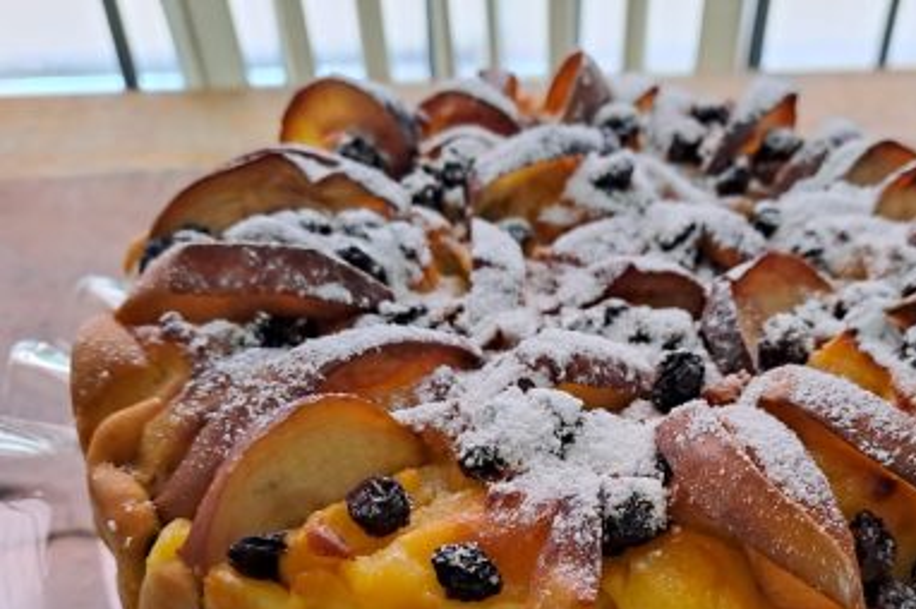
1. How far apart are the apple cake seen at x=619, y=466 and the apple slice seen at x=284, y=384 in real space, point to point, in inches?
approx. 2.7 in
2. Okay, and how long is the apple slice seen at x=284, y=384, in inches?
approx. 2.5 in
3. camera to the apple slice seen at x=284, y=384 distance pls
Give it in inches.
approx. 15.9 in
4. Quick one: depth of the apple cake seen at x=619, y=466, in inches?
approx. 15.3 in
